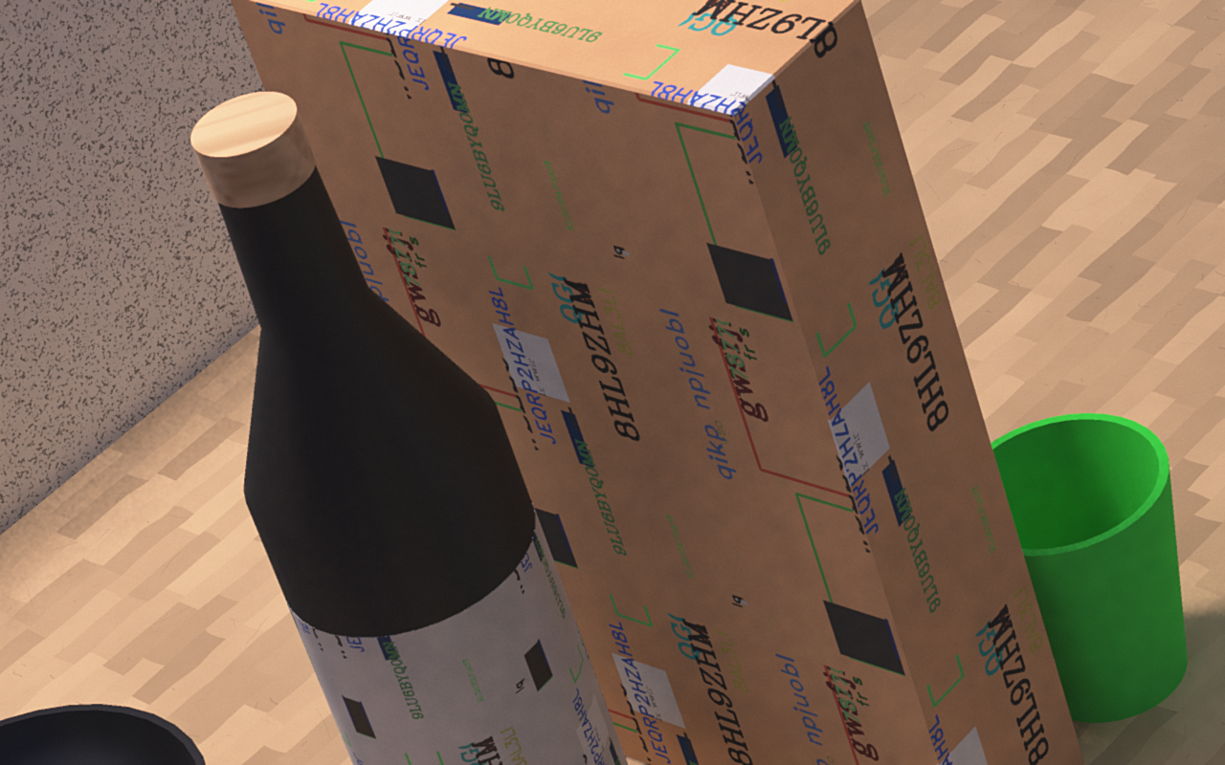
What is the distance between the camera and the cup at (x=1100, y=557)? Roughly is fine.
1.4 m
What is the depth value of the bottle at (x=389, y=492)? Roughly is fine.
1.3 m
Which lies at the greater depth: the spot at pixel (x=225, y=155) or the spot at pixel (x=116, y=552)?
The spot at pixel (x=116, y=552)
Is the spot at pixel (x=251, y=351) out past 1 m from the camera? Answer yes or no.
Yes
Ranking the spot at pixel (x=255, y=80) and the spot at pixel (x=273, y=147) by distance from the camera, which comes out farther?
The spot at pixel (x=255, y=80)
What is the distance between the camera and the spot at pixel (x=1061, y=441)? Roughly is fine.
1.5 m
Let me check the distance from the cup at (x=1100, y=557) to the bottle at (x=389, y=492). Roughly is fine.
0.2 m
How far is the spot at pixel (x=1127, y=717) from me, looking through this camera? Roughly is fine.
1.5 m
